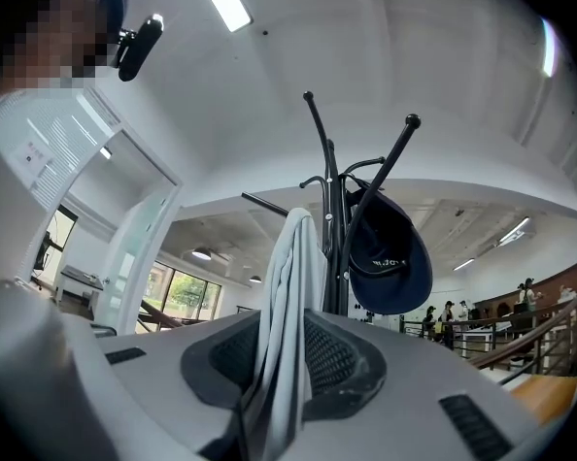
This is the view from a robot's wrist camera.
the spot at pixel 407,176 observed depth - 87.3 centimeters
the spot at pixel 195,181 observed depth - 172.0 centimeters
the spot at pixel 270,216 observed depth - 392.3 centimeters
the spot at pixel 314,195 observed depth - 115.3 centimeters
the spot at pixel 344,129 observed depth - 143.3 centimeters
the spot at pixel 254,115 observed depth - 186.6 centimeters
